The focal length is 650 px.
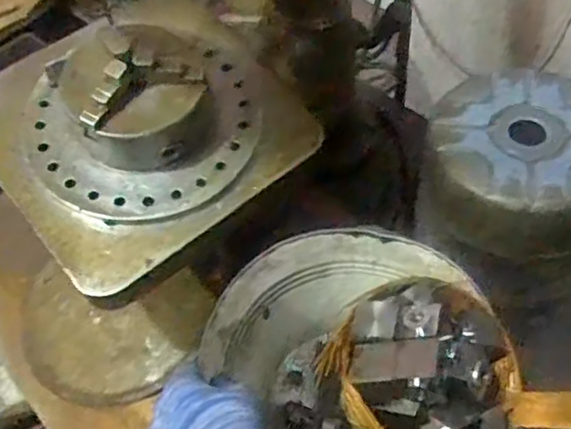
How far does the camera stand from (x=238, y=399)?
0.490m

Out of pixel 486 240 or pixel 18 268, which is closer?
pixel 486 240

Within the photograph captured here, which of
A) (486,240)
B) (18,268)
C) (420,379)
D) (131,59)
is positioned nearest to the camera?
(420,379)

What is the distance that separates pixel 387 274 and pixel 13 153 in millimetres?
362

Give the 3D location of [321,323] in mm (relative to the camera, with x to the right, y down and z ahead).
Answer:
(38, 112, 681)

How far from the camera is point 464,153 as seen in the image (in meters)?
0.689

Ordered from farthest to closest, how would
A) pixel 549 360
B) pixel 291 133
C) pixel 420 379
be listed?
pixel 549 360 → pixel 291 133 → pixel 420 379

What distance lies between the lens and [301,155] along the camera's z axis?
0.607 meters

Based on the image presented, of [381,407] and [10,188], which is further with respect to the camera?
[10,188]

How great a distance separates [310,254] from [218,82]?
0.190 m

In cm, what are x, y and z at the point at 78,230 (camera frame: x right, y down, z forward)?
(-17.6, 1.4, 57.6)

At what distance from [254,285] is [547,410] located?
272mm

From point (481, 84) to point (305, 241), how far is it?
31.3cm

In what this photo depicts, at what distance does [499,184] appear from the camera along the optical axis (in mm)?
659

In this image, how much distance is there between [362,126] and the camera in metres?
0.829

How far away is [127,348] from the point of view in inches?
28.22

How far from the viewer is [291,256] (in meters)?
0.612

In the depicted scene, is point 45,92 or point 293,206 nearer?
point 45,92

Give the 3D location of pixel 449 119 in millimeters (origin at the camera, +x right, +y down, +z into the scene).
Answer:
(185, -108, 722)

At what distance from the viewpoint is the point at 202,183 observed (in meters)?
0.590

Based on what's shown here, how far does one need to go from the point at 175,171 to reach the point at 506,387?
0.332 metres

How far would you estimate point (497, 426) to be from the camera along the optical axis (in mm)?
443

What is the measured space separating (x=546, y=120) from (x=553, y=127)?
0.50 inches
